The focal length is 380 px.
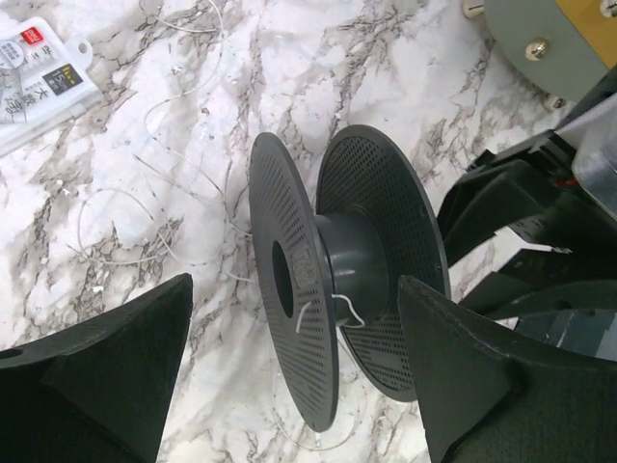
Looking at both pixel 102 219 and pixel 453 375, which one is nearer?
pixel 453 375

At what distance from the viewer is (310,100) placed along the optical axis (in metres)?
0.387

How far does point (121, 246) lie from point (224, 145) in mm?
130

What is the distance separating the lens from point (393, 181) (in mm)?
219

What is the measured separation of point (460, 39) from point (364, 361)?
0.390 meters

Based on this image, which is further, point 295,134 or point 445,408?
point 295,134

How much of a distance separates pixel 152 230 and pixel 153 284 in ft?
0.158

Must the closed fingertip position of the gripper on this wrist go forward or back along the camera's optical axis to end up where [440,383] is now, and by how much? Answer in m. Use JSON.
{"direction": "back", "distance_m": 0.048}

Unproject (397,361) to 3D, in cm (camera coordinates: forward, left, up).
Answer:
(24.0, -5.5, -8.0)

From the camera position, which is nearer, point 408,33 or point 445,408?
point 445,408

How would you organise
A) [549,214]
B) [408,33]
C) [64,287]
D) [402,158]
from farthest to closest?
[408,33], [64,287], [402,158], [549,214]

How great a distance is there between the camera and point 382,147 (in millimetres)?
226

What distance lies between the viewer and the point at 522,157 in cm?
17.6

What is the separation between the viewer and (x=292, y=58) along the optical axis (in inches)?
15.09

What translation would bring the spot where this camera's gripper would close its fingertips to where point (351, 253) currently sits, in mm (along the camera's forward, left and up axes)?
(81, -31, 8)

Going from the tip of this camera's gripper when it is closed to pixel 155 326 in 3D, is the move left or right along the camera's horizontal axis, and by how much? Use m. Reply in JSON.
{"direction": "left", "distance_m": 0.040}

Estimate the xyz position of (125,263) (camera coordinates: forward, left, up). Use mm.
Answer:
(329, 163, -24)

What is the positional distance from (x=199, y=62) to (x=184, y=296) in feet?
0.965

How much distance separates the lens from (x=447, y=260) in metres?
0.207

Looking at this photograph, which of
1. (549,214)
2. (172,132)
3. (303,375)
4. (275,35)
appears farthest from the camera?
(275,35)

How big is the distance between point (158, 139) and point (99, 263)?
0.399 feet

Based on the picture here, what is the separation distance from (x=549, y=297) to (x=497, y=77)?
0.370 metres

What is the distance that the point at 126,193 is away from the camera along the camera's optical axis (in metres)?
0.332

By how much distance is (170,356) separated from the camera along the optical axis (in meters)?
0.124

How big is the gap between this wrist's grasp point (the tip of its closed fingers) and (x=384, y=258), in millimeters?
101

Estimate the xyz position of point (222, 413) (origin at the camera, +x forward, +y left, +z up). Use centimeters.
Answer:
(34.5, 8.2, -16.3)

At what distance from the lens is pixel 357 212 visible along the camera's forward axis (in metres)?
0.260
